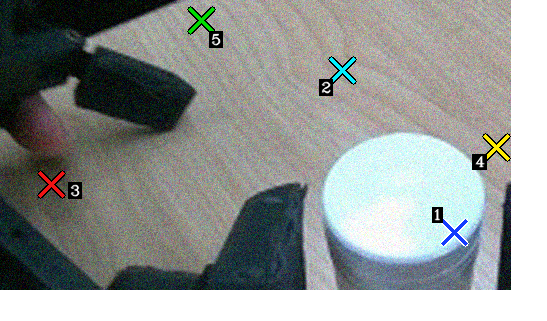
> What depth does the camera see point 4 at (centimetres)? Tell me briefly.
20.9 cm or so.
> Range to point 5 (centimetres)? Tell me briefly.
Roughly 30.2 cm.
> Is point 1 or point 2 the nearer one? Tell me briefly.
Should be point 1.
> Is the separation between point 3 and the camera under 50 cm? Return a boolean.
True
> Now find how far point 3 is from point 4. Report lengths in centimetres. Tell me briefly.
Looks like 17.4 cm.
